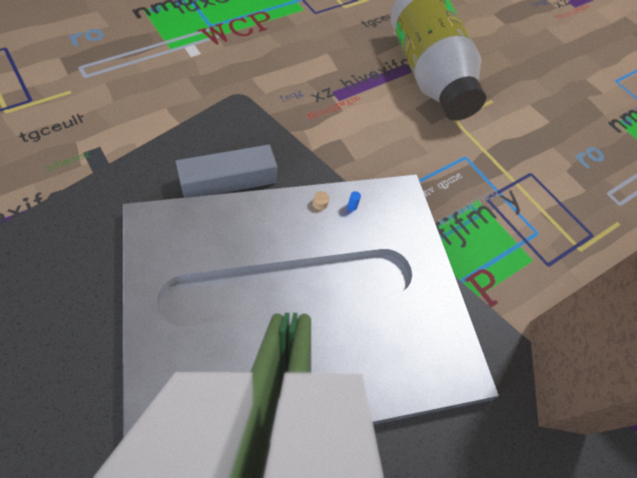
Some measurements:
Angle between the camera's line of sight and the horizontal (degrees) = 60 degrees
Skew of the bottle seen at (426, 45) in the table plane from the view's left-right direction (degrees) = 78 degrees
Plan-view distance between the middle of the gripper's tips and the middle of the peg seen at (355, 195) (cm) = 12.5 centimeters
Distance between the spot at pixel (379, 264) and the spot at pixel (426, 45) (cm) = 16.9 centimeters
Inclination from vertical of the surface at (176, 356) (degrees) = 90 degrees
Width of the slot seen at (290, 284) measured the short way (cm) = 3.0 centimeters
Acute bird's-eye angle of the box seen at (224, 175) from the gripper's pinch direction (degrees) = 18 degrees
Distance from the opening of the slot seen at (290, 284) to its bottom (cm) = 0.7 centimeters
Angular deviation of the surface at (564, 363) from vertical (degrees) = 0 degrees
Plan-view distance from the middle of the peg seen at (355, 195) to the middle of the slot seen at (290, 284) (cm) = 6.7 centimeters
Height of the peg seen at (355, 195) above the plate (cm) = 1.2 centimeters
